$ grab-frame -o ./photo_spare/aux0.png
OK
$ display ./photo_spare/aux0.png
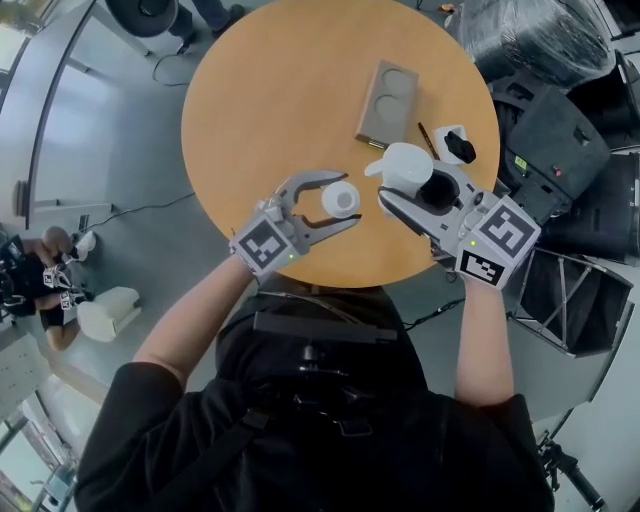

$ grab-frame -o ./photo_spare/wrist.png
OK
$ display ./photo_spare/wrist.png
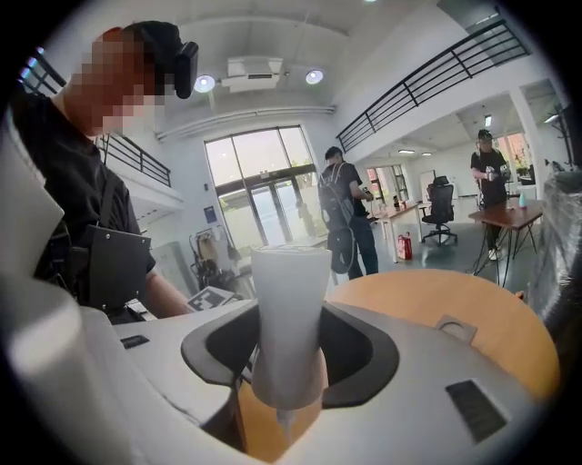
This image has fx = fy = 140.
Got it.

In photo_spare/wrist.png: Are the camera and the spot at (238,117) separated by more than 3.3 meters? Yes.
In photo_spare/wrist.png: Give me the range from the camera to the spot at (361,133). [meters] 5.0
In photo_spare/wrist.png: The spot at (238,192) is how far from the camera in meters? 5.5
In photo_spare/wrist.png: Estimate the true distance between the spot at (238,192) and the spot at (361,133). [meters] 6.1
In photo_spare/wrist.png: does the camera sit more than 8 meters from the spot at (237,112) No.
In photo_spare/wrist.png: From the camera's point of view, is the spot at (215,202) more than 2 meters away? Yes.
